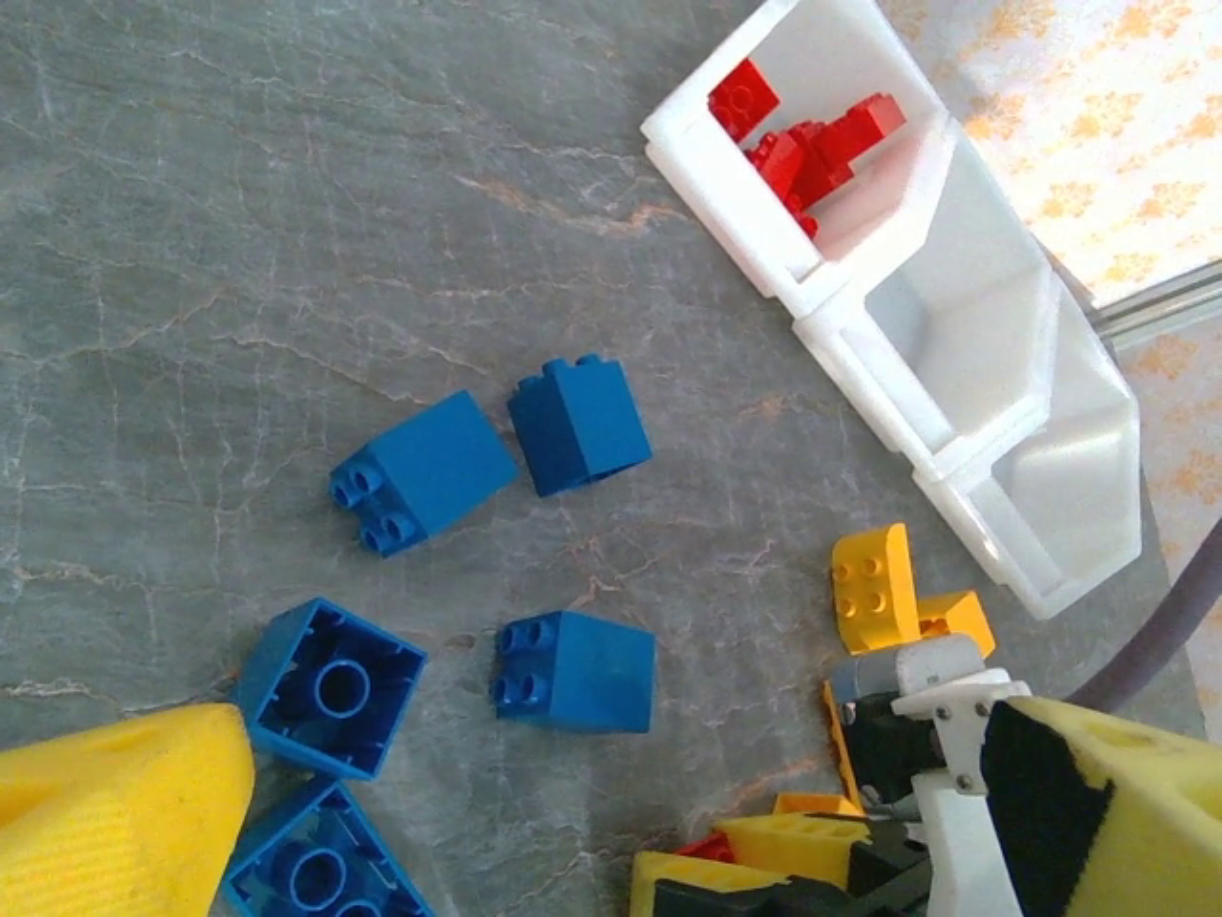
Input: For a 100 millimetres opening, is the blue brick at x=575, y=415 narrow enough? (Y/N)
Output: Y.
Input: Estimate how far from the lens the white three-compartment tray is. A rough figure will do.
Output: 518 millimetres.
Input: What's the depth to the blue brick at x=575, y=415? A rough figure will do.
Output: 256 millimetres.
